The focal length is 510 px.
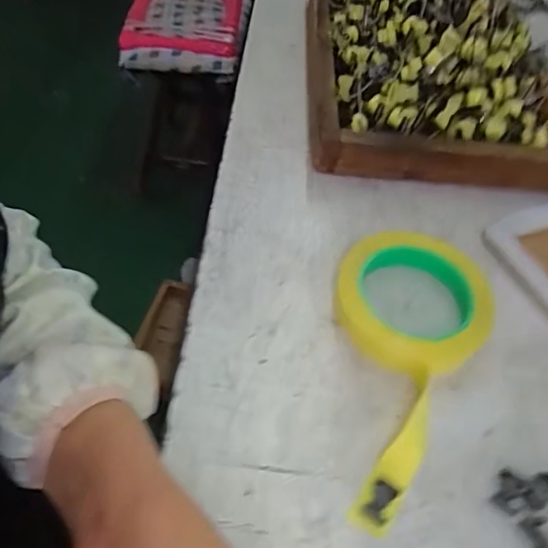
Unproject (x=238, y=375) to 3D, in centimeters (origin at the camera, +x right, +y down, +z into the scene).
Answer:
(-2.3, 6.7, 33.4)

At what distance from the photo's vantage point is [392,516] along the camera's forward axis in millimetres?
284

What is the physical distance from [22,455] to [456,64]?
459 millimetres

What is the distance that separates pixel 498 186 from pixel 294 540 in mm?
338

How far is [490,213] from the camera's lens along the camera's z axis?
430 millimetres

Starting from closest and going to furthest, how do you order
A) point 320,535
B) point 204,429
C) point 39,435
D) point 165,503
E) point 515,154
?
point 165,503 → point 39,435 → point 320,535 → point 204,429 → point 515,154

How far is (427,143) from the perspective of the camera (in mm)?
428

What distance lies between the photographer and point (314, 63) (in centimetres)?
58.6

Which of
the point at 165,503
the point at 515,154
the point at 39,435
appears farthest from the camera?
the point at 515,154

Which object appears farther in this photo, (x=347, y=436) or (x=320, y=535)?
(x=347, y=436)

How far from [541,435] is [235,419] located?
0.194 m

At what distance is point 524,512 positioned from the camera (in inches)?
11.34

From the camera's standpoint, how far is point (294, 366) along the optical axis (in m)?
0.340

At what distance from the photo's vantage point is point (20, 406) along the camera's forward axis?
0.813 feet

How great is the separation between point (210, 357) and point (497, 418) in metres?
0.190

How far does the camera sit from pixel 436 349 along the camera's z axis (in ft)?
1.080

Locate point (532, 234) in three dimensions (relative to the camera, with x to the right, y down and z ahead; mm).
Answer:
(216, -33, 424)

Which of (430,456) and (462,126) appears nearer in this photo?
(430,456)

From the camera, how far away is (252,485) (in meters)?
0.292

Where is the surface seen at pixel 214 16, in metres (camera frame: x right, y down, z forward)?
(-0.130, -0.556, 1.080)

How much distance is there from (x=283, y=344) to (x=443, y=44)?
30.8 cm

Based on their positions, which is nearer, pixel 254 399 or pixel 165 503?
pixel 165 503
